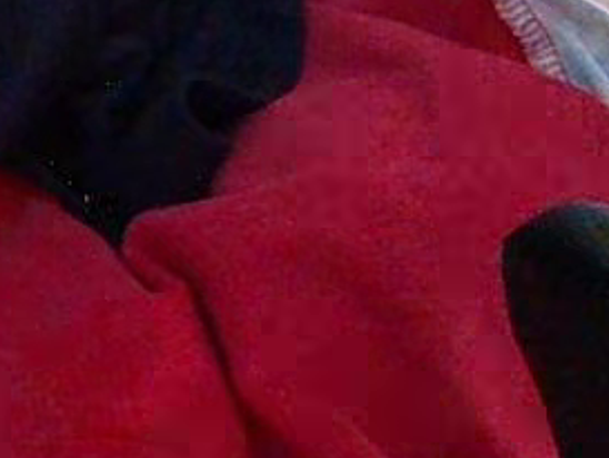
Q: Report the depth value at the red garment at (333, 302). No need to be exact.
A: Around 16 cm.
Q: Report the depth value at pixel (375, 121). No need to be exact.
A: Around 18 cm.
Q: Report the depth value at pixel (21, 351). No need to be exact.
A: Around 15 cm.
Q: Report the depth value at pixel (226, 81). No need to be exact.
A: Around 20 cm.
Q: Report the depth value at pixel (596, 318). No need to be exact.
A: Around 9 cm.
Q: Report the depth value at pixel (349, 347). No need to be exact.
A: Around 15 cm.
